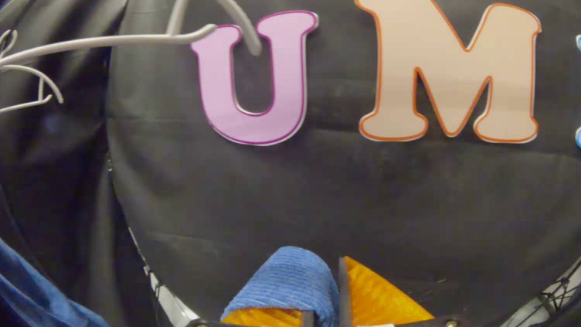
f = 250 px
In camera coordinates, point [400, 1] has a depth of 27 cm.
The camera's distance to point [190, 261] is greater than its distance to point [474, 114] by 33 cm.
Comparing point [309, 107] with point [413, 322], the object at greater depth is point [309, 107].
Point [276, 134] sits 45 cm from the camera.
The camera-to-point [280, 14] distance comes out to 37 cm.
